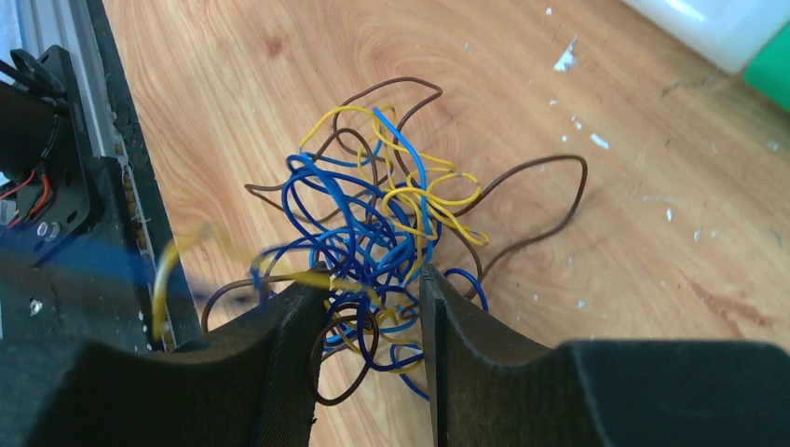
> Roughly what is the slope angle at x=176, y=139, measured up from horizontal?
roughly 0°
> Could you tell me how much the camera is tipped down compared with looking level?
roughly 63°
